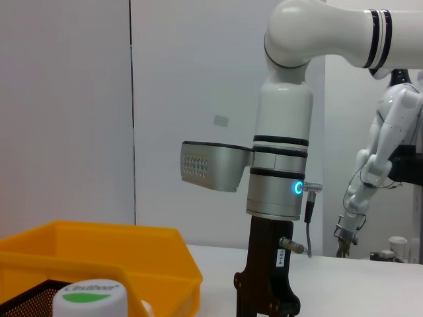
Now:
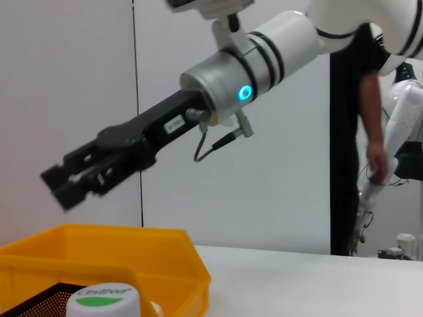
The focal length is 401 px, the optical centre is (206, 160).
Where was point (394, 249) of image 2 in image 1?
[386, 252]
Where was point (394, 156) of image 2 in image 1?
[388, 159]
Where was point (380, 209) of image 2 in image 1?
[373, 212]
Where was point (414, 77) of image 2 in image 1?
[408, 81]
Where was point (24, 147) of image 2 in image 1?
[16, 143]
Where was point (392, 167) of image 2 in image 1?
[386, 170]
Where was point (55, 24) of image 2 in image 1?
[50, 20]
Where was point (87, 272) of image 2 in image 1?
[77, 269]
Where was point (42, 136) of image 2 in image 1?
[35, 132]
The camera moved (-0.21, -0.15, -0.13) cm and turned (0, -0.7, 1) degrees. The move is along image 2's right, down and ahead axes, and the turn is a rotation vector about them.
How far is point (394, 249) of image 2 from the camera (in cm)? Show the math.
Same point in image 1: (386, 252)
Lens distortion: small
Corrected for the turn = (386, 252) rotated by (0, 0.7, -1) degrees = (394, 249)
Parallax in x = 394 - 394 = 0 px, too small to triangulate
Estimated depth: about 217.0 cm
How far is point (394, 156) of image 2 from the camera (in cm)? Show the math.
Same point in image 1: (388, 159)
Lens distortion: small
Corrected for the turn = (388, 159) rotated by (0, 0.7, -1) degrees = (394, 156)
Parallax in x = 394 - 394 = 0 px, too small to triangulate
Estimated depth: about 184.1 cm
